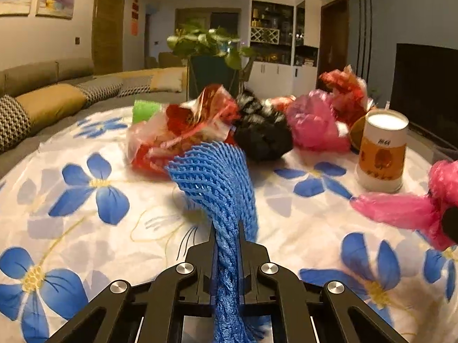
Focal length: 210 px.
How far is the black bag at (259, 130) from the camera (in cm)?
24.0
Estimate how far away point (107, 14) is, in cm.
208.6
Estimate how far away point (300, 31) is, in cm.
380.2
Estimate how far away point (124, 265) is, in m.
0.12
